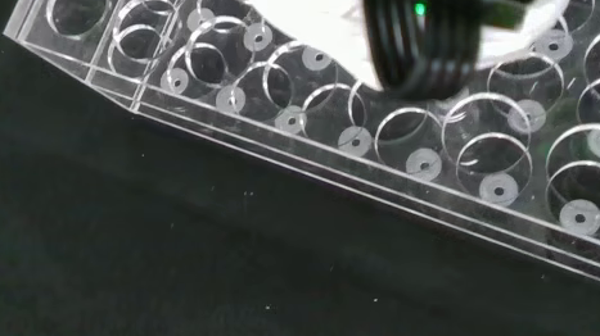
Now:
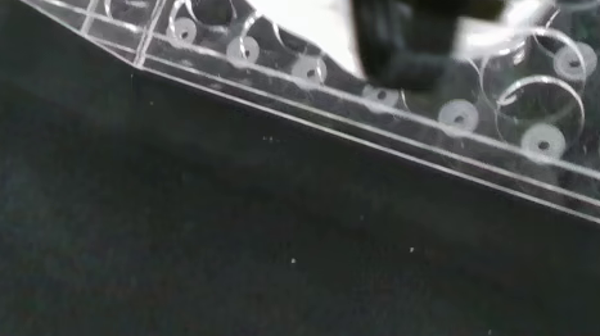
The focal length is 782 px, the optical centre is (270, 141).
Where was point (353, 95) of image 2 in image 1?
[330, 147]
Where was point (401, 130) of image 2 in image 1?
[374, 176]
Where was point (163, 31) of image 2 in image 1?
[158, 82]
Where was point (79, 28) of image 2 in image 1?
[83, 78]
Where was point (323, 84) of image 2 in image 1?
[304, 134]
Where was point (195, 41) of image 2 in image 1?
[187, 90]
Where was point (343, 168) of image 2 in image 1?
[321, 213]
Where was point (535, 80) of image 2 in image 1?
[490, 135]
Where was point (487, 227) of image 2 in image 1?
[451, 267]
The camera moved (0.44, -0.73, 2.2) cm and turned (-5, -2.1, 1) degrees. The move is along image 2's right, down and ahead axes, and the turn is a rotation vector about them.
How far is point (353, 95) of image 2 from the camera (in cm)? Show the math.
In image 1: (330, 147)
Lens distortion: small
Corrected for the turn = (330, 147) rotated by (5, 2.1, -1) degrees = (359, 77)
Disparity in y = 77 - 95 = -18 px
Pixels from centre = 77 - 141 = -64 px
Depth = (focal length * move down - pixels from centre * move ahead) / disparity = (782 * (-0.73) - (-64) * 2.2) / (-18) = (-570.86 - (-140.8)) / (-18) = -430.06 / (-18) = 23.9 cm
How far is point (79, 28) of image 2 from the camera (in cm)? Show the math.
In image 1: (83, 78)
Lens distortion: small
Corrected for the turn = (83, 78) rotated by (5, 2.1, -1) degrees = (110, 12)
Disparity in x = 110 - 79 = 31 px
Pixels from centre = 110 - 270 = -160 px
Depth = (focal length * move right - pixels from centre * move ahead) / disparity = (782 * 0.44 - (-160) * 2.2) / 31 = (344.08 - (-352)) / 31 = 696.08 / 31 = 22.5 cm
